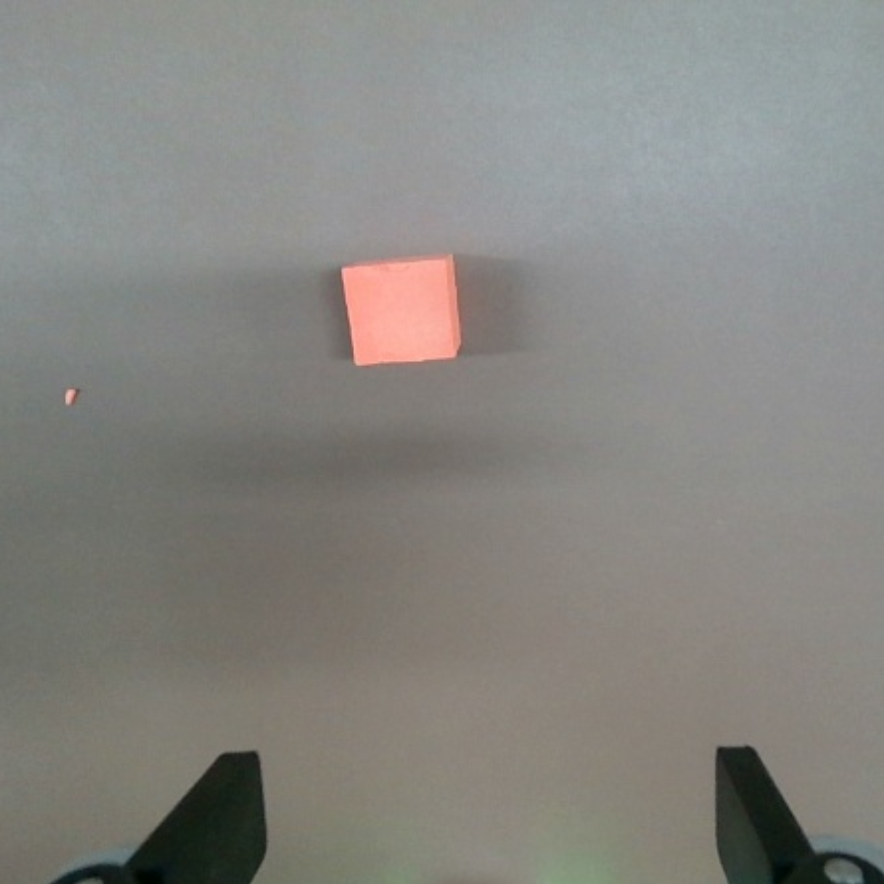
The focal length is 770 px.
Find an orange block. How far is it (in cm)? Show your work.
Location: (402, 298)
Edge pixels: (347, 315), (456, 306)
Size in pixels = √((456 − 347)² + (315 − 306)²) = 109 px
Physical size ≈ 6.6 cm
Depth = focal length × physical size / size in pixels = 770 × 6.6 / 109 = 46.6 cm
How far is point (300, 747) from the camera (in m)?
0.652
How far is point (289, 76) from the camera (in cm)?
47.2
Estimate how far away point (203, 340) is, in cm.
53.0
